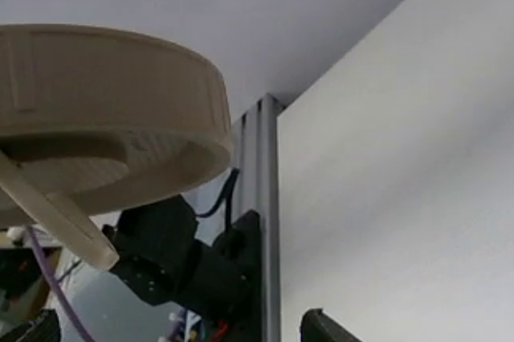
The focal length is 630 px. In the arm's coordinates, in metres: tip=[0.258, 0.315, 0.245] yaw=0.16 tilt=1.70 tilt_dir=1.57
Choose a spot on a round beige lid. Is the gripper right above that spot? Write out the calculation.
Round beige lid: at (113, 120)
Where the gripper would land: (176, 320)
Error right in the picture ~ 0.032 m, ignoring height (the point only appears left of the landing spot because of the viewpoint)
Error up in the picture ~ 0.005 m
Picture right, in the arm's axes = (cos(yaw), sin(yaw)) = (cos(0.16), sin(0.16)) = (0.987, 0.159)
Picture up, in the arm's axes = (-sin(yaw), cos(yaw)) = (-0.159, 0.987)
Move = error right * picture right + error up * picture up = 0.032 * (0.987, 0.159) + 0.005 * (-0.159, 0.987) = (0.031, 0.010) m
Goal = tip + move = (0.258, 0.315) + (0.031, 0.010) = (0.289, 0.325) m
Length of the move = sqrt(0.031**2 + 0.010**2) = 0.033 m
Lined up (within 0.02 m)? 0.033 >= 0.02, so no
